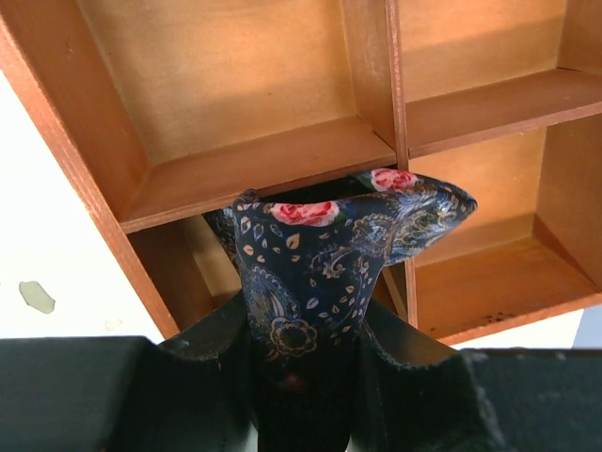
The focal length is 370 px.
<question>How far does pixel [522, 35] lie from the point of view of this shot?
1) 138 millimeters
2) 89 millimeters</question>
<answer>1</answer>
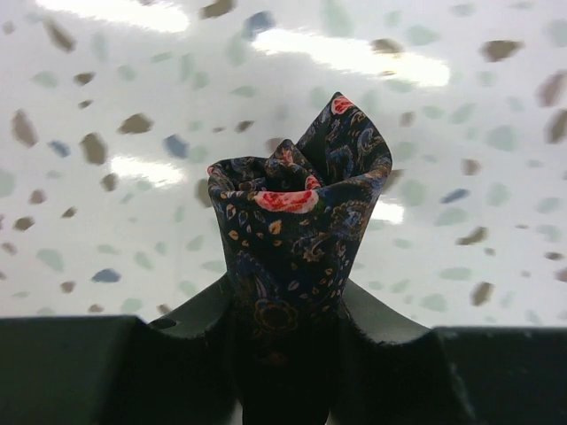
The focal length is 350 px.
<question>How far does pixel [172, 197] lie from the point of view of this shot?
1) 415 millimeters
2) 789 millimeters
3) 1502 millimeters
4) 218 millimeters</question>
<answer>4</answer>
